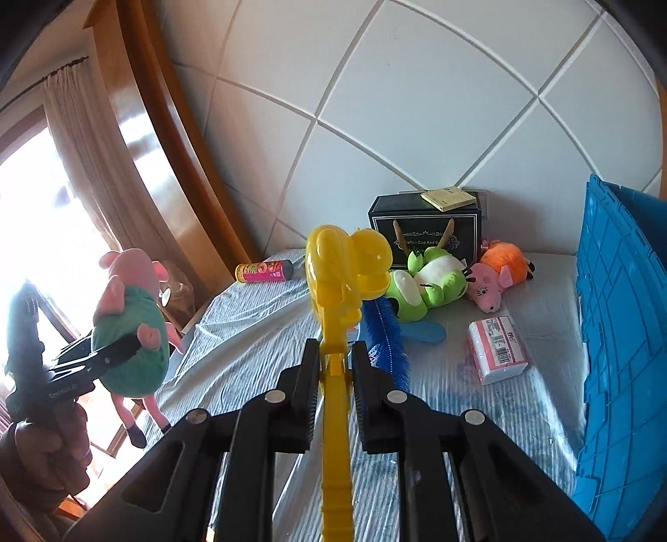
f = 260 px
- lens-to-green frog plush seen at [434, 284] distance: 472 mm.
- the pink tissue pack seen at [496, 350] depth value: 373 mm.
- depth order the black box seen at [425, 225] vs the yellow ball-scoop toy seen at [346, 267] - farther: The black box.
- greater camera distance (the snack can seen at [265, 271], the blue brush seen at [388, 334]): The snack can.
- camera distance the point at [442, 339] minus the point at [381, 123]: -81 mm.
